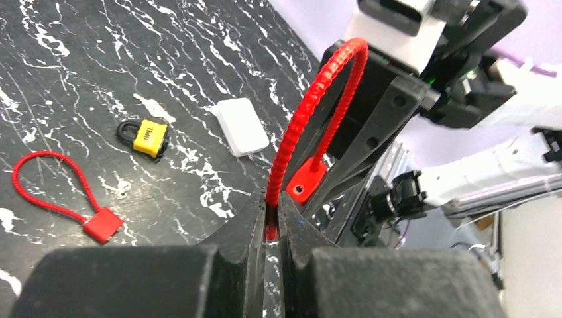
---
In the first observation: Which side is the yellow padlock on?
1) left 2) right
1)

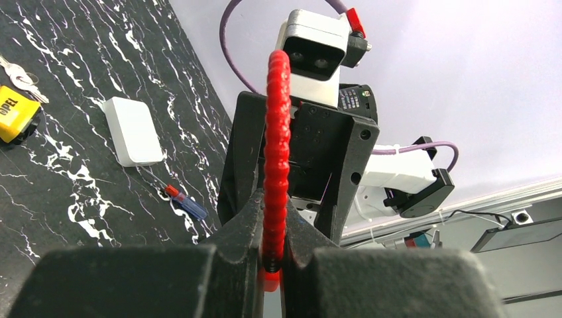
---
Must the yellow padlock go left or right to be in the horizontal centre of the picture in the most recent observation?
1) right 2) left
1)

